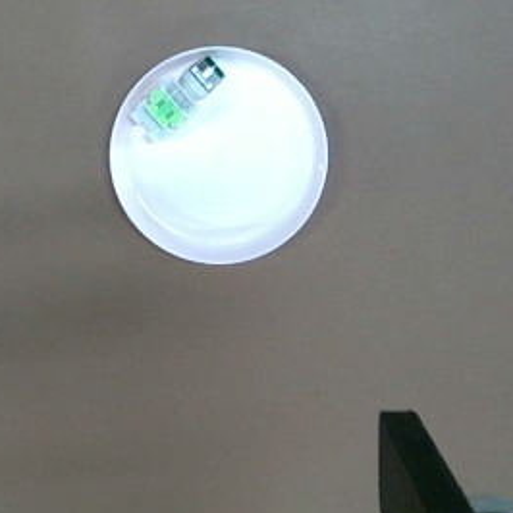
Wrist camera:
Query: Depth of the pink plate seen at x=234, y=191 from the viewer? Give it in inches. No need to be exact. Leave out the unit.
Result: 25
Query: Give your best guess for how wide the pink plate seen at x=234, y=191 is. Give it in inches. No need to be exact. Leave out the unit.
Result: 7
